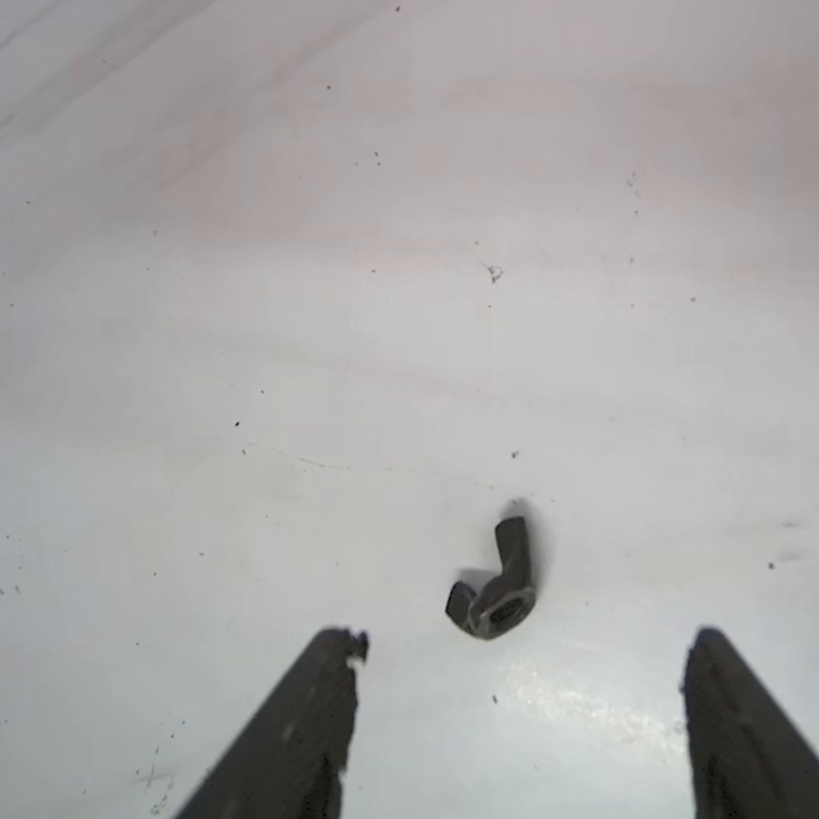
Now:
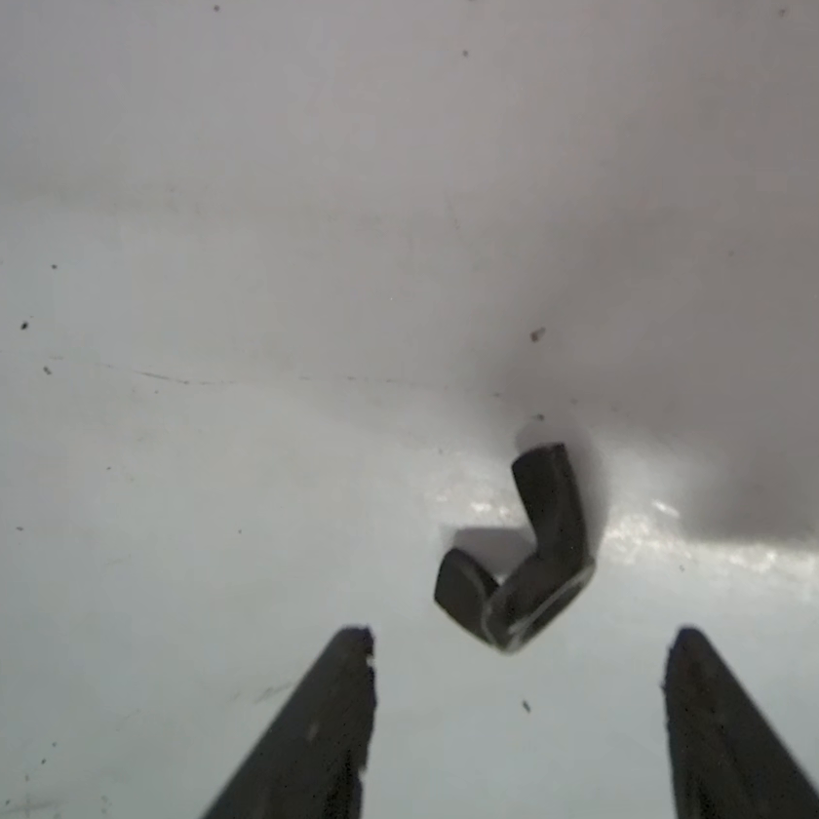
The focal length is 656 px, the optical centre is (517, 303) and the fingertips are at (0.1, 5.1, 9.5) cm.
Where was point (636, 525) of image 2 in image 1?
[560, 570]
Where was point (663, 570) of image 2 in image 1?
[574, 600]
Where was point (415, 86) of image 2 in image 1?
[464, 320]
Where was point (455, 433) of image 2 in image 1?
[467, 507]
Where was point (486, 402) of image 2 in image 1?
[484, 490]
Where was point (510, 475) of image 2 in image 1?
[493, 534]
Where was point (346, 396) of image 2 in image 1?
[410, 480]
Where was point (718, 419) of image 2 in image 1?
[603, 509]
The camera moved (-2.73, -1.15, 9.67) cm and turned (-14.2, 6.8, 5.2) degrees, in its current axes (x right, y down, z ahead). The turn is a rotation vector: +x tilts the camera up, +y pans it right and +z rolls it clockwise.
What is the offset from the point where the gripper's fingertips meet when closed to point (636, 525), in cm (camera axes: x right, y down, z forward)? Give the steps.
In image 1: (560, 570)
Lens distortion: small
Corrected for the turn = (560, 570) rotated by (14.2, -6.8, -5.2) degrees = (497, 393)
Disparity in x = 497 - 636 = -139 px
Pixels from centre = 497 - 517 = -20 px
Depth = (focal length * move right - pixels from centre * move ahead) / disparity = (656 * (-2.73) - (-20) * 9.67) / (-139) = (-1790.88 - (-193.4)) / (-139) = -1597.48 / (-139) = 11.5 cm
Right of the camera: about 2.1 cm
Down from the camera: about 3.6 cm
Offset = (right, down, depth) - fingertips = (2.1, 3.6, 11.5) - (0.1, 5.1, 9.5) = (2.0, -1.5, 2.0) cm
Between the fingers? no
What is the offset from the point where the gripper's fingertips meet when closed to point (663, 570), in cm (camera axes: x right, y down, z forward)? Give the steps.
In image 1: (574, 600)
Lens distortion: small
Corrected for the turn = (574, 600) rotated by (14.2, -6.8, -5.2) degrees = (512, 417)
Disparity in y = 417 - 570 = -153 px
Pixels from centre = 417 - 303 = 114 px
Depth = (focal length * move down - pixels from centre * move ahead) / disparity = (656 * (-1.15) - 114 * 9.67) / (-153) = (-754.4 - 1102.38) / (-153) = -1856.78 / (-153) = 12.1 cm
Right of the camera: about 2.7 cm
Down from the camera: about 4.6 cm
Offset = (right, down, depth) - fingertips = (2.7, 4.6, 12.1) - (0.1, 5.1, 9.5) = (2.6, -0.5, 2.6) cm
Between the fingers? no
